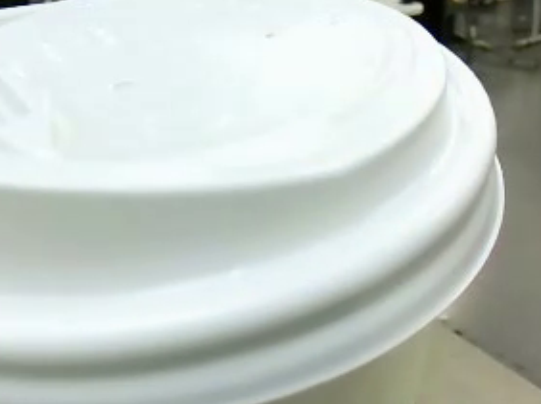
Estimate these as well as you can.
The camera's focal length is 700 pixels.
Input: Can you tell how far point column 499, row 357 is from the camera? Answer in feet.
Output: 6.5
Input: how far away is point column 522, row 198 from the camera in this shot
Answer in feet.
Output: 9.2
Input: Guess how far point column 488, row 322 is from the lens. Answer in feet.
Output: 7.0
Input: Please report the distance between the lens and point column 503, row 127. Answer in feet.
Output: 11.3
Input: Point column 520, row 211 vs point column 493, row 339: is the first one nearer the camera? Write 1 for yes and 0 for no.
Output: 0
